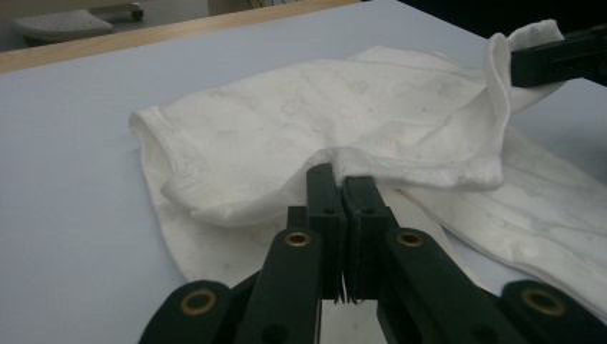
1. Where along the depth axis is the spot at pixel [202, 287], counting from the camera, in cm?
Approximately 6.1 cm.
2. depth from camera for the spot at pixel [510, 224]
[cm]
Approximately 18.6 cm.
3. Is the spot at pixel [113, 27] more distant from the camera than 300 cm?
No.
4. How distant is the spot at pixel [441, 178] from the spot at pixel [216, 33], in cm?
Approximately 32.4 cm.
